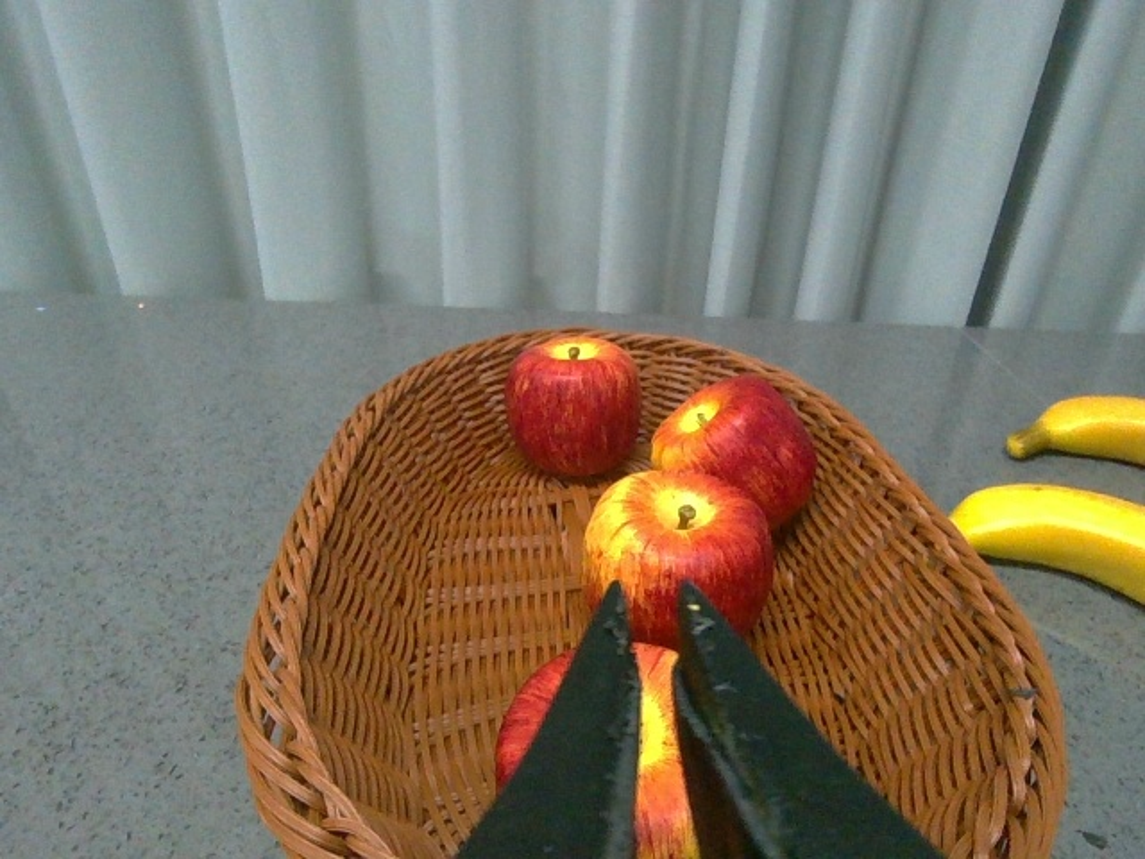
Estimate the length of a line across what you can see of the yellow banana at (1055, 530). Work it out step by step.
Actual span ≈ 4.0 cm
Opposite edges: (1045, 564), (1069, 487)
Span in the image = √((1069 - 1045)² + (564 - 487)²) = 81 px
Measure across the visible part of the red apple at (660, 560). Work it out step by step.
Actual span ≈ 6.6 cm
Opposite edges: (584, 560), (771, 560)
Span in the image = 771 - 584 = 187 px
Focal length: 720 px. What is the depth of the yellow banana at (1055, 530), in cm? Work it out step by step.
Depth = focal length · actual span / span in the image = 720 · 4.0 / 81 = 35.6 cm
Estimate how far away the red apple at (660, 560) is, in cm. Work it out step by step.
Depth = focal length · actual span / span in the image = 720 · 6.6 / 187 = 25.4 cm
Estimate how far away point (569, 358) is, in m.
0.357
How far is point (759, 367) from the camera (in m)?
0.384
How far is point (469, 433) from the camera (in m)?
0.391
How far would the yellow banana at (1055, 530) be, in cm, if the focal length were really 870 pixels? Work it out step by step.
Depth = focal length · actual span / span in the image = 870 · 4.0 / 81 = 43.0 cm
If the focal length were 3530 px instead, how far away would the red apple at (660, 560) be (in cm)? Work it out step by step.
Depth = focal length · actual span / span in the image = 3530 · 6.6 / 187 = 124.6 cm
